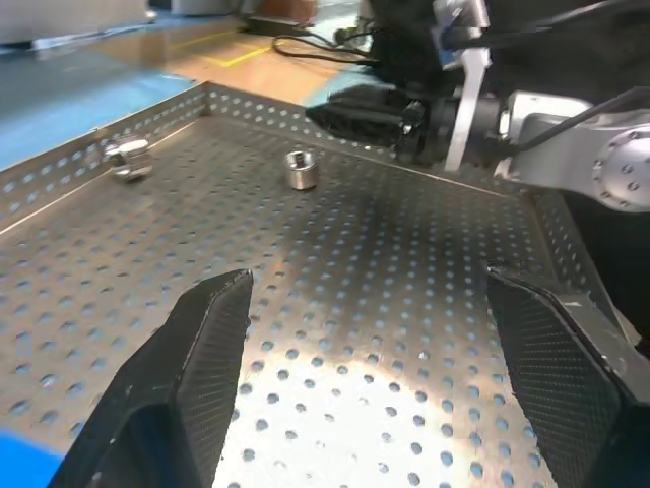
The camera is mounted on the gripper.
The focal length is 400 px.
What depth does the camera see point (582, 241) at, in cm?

30.8 cm.

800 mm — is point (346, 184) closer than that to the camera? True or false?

True.

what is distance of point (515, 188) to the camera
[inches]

16.5 in.

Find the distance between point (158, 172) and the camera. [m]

0.352 m.

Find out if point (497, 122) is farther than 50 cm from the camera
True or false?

False.

